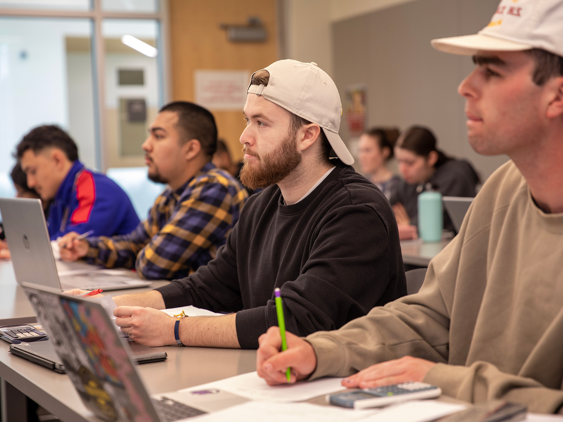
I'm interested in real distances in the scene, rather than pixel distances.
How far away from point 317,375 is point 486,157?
12.8 ft

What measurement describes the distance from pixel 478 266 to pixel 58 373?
776 mm

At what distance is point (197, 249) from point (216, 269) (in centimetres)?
47

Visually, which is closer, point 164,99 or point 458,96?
point 458,96

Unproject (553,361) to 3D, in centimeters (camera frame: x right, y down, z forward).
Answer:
(41, 23, 98)

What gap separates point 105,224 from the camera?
301 cm

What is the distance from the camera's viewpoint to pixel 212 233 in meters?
2.29

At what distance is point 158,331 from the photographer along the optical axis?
132cm

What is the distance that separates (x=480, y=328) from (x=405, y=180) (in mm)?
3039

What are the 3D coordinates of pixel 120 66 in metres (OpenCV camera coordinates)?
(-1.45, -1.30, 5.76)

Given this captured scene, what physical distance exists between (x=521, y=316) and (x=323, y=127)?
758mm

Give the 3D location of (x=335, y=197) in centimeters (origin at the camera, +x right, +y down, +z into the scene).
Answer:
(13, -3, 153)

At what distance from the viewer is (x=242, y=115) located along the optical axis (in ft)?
19.5

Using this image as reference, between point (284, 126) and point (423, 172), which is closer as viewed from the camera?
point (284, 126)

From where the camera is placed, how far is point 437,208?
3.24 m

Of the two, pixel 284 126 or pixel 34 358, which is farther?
pixel 284 126

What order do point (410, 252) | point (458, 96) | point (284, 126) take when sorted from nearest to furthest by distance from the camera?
point (284, 126) < point (410, 252) < point (458, 96)

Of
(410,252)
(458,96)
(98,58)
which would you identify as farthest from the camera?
(98,58)

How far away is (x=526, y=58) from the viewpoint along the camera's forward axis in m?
0.99

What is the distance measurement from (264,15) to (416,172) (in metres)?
2.91

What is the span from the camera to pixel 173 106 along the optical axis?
2.63 m

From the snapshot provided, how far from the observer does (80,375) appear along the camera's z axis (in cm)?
87

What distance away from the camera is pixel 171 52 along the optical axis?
586 centimetres
